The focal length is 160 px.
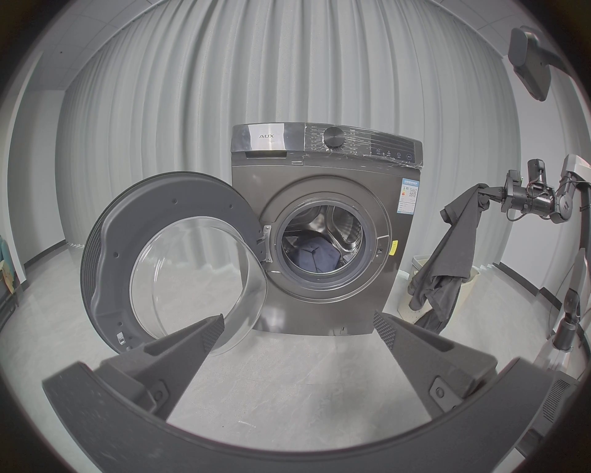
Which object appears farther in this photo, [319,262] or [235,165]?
[319,262]

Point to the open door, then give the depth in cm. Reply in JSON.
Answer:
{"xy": [173, 259], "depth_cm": 24.3}

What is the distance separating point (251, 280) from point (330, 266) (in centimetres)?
43.2

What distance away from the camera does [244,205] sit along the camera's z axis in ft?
1.25

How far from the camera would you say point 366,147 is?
38.8 cm

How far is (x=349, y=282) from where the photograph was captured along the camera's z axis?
563 mm

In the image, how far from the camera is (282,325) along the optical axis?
0.66m

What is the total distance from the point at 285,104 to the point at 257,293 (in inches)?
39.24

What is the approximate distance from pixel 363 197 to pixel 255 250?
1.168 feet

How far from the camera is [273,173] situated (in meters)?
0.44

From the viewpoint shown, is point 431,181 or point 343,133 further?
point 431,181

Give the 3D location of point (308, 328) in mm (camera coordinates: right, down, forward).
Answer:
(58, 419, 659)

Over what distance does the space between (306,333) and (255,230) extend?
552mm

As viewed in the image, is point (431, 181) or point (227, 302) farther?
point (431, 181)

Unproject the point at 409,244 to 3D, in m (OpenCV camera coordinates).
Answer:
(0.873, 0.067, 1.066)

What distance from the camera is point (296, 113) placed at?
30.60 inches

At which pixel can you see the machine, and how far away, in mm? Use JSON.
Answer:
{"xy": [327, 228], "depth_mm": 783}

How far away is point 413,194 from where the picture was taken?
428 millimetres

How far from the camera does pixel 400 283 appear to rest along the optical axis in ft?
3.49
